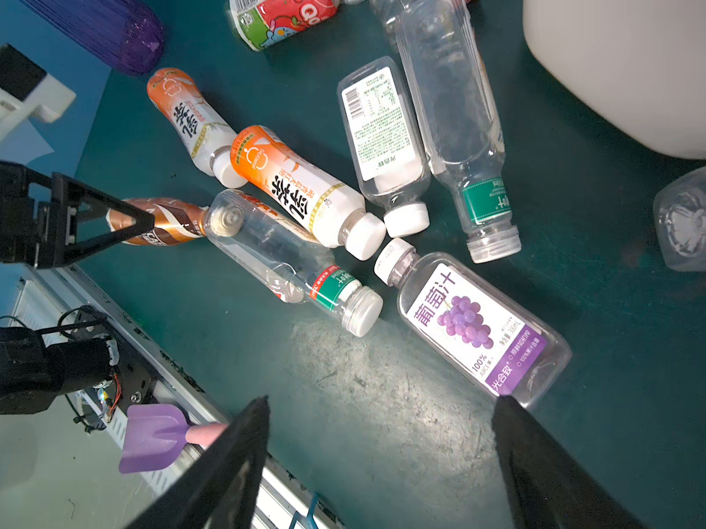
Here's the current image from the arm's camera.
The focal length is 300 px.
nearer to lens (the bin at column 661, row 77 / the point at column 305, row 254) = bin at column 661, row 77
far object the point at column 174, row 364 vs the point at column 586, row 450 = point at column 174, row 364
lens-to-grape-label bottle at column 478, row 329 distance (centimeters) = 22
